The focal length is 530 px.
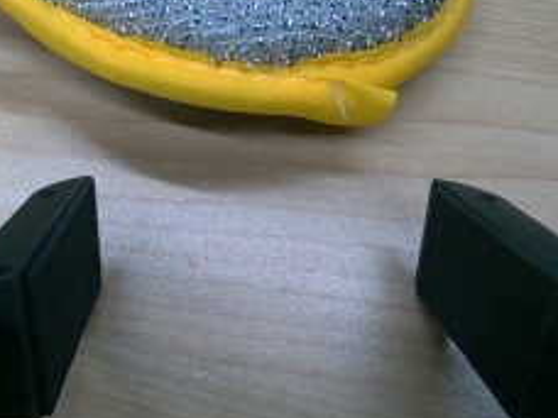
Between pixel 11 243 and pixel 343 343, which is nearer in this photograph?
pixel 11 243

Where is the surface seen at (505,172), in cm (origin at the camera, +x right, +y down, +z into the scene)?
(5.1, -0.8, 12.8)

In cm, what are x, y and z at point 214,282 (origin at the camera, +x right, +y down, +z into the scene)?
(-1.3, 1.5, 10.7)

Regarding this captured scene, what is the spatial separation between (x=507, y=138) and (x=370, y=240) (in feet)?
0.149

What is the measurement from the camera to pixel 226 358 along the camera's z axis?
0.330 ft

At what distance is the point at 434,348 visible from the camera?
0.351 ft

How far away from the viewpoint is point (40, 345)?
6.5 centimetres

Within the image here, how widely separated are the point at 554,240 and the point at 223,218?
0.061m

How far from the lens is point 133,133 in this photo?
0.397ft

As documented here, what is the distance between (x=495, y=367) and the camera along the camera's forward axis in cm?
7.9

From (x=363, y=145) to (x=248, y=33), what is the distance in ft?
0.131

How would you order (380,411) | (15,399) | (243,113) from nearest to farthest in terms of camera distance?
(15,399)
(380,411)
(243,113)

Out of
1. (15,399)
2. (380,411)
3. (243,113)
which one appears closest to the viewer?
(15,399)

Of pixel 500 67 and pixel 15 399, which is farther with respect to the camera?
pixel 500 67

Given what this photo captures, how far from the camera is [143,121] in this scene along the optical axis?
0.403ft

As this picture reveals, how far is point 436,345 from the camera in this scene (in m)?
0.107

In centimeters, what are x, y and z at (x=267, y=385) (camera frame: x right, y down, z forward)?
(-0.2, 3.3, 10.0)

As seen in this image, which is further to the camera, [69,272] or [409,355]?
[409,355]

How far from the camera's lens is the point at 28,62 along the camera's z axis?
0.127 m

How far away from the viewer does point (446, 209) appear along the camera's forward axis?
0.090 m

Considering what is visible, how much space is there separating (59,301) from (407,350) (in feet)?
0.218

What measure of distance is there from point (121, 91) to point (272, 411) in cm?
8.1
